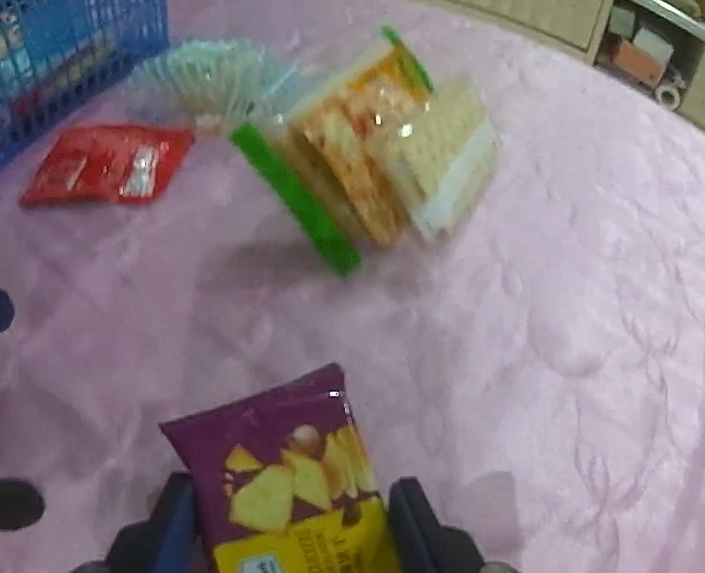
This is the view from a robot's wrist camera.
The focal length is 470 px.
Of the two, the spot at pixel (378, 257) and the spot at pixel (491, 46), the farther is the spot at pixel (491, 46).
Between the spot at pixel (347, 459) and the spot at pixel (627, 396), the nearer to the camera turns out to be the spot at pixel (347, 459).
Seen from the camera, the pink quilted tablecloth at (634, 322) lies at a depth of 18.4 centimeters.
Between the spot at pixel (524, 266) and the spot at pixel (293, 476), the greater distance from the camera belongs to the spot at pixel (524, 266).
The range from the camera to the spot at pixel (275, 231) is 19.7 centimeters.
